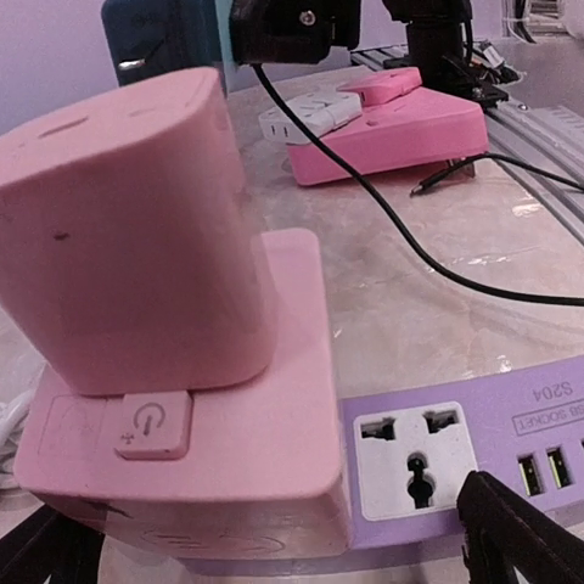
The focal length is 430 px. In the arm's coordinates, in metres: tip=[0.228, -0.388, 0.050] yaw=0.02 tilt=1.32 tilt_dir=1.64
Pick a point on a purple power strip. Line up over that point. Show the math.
Purple power strip: pixel (573, 408)
Where the gripper would land: (279, 505)
Error right in the picture ≈ 0.089 m
Error up in the picture ≈ 0.018 m
Picture right, in the arm's axes = (cos(yaw), sin(yaw)) = (cos(0.02), sin(0.02)) = (1.000, 0.020)
Picture up, in the arm's axes = (-sin(yaw), cos(yaw)) = (-0.020, 1.000)
Move = error right × picture right + error up × picture up = 0.089 × (1.000, 0.020) + 0.018 × (-0.020, 1.000) = (0.089, 0.020) m
Goal = tip + move = (0.228, -0.388) + (0.089, 0.020) = (0.317, -0.368) m
Distance to move = √(0.089² + 0.020²) = 0.091 m
Lined up to begin with (within 0.02 m)? 0.091 ≥ 0.02, so no
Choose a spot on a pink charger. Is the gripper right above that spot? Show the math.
Pink charger: pixel (411, 124)
Where the gripper would land: (279, 505)
Error right in the picture ≈ 0.088 m
Error up in the picture ≈ 0.213 m
Picture right, in the arm's axes = (cos(yaw), sin(yaw)) = (cos(0.02), sin(0.02)) = (1.000, 0.020)
Picture up, in the arm's axes = (-sin(yaw), cos(yaw)) = (-0.020, 1.000)
Move = error right × picture right + error up × picture up = 0.088 × (1.000, 0.020) + 0.213 × (-0.020, 1.000) = (0.084, 0.215) m
Goal = tip + move = (0.228, -0.388) + (0.084, 0.215) = (0.312, -0.173) m
Distance to move = √(0.084² + 0.215²) = 0.231 m
Lined up (within 0.02 m)? 0.231 ≥ 0.02, so no
